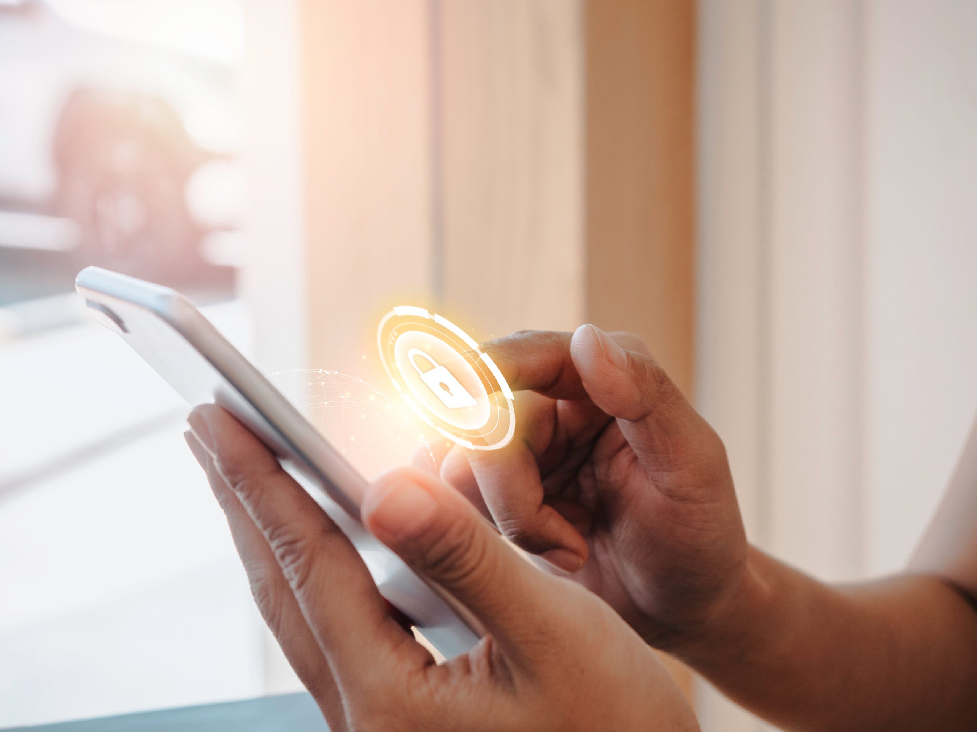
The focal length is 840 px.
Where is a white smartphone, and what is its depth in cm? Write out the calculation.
Position in the image: (274, 427)
Endpoints: (93, 267), (474, 644)
Size in the image = √((474 - 93)² + (644 - 267)²) = 536 px
Real size ≈ 14.5 cm
Depth = focal length × real size / size in the image = 840 × 14.5 / 536 = 22.7 cm
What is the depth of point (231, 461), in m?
0.236
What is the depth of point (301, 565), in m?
0.241
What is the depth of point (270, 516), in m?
0.243
